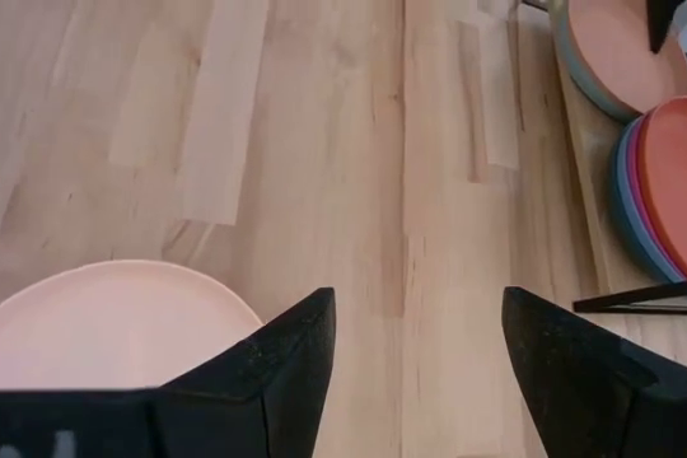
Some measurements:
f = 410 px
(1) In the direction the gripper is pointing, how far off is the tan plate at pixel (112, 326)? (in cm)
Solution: The tan plate at pixel (112, 326) is 12.8 cm ahead.
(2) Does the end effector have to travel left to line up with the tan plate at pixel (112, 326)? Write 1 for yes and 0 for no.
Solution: 1
